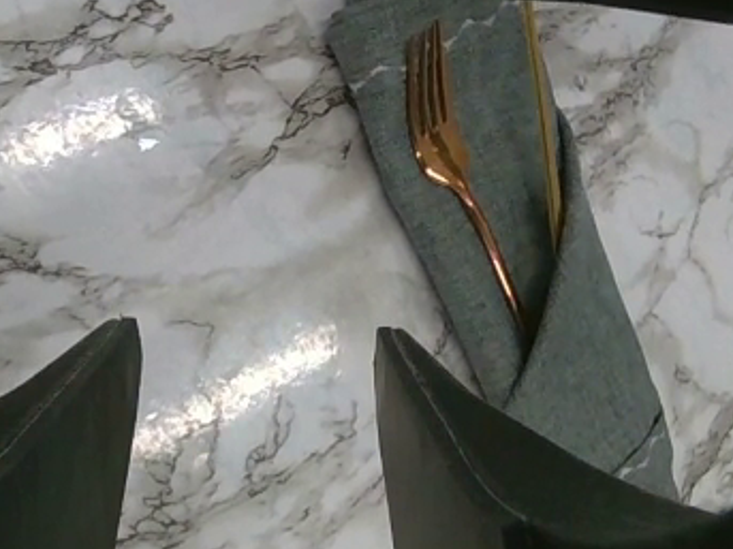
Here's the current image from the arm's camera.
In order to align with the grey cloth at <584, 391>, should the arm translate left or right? Right.
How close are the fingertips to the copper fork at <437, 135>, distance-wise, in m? 0.180 m.
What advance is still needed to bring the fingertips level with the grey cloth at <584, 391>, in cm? 8.6 cm.
